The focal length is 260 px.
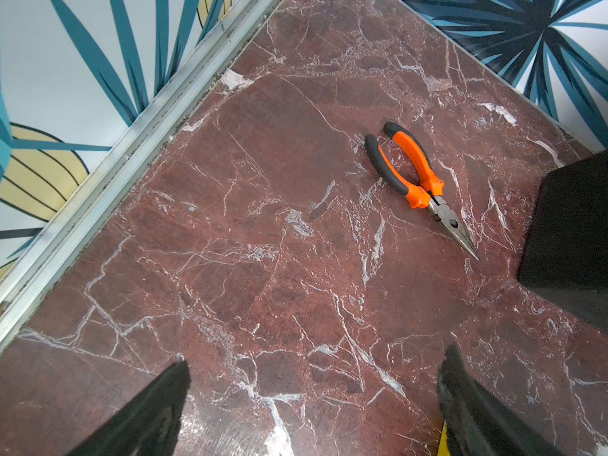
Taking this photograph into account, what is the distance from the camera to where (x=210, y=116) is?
257 mm

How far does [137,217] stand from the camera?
23.4 cm

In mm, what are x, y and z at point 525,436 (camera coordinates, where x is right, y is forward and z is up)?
(53, 59, -47)

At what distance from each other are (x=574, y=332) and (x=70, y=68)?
548mm

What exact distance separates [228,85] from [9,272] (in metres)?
0.269

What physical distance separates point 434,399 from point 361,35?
379 mm

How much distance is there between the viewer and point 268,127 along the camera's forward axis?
26.4 cm

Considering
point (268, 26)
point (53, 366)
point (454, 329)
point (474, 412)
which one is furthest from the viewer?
point (268, 26)

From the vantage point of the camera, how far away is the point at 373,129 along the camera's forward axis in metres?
0.282

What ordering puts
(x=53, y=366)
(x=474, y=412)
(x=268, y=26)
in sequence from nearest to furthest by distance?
(x=474, y=412) → (x=53, y=366) → (x=268, y=26)

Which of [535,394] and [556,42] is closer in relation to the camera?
[535,394]

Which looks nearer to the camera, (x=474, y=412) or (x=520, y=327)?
(x=474, y=412)

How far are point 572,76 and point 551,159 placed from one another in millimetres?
94

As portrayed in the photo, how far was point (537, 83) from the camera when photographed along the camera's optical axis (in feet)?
1.070

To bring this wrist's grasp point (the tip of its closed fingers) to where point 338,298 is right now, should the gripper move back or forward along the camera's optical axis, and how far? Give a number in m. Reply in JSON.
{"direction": "forward", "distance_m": 0.153}

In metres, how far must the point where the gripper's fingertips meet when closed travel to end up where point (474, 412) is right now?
0.051

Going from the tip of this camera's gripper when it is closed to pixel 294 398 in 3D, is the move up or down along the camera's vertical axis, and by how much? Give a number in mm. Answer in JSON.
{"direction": "down", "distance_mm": 93}

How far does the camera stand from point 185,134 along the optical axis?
9.87 inches

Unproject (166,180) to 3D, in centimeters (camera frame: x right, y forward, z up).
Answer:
(-12.8, 24.2, 4.2)

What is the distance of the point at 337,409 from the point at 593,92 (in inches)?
17.98

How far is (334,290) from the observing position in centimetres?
24.9

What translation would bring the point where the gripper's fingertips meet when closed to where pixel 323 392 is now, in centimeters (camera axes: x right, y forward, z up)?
(1.5, 13.9, -9.1)

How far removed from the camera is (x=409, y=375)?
0.811 feet

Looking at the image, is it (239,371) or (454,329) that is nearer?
(239,371)

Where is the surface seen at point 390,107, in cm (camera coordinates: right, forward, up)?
(10.0, 29.0, 13.0)

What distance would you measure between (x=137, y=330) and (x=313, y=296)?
15.2 centimetres

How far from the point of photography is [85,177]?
276 millimetres
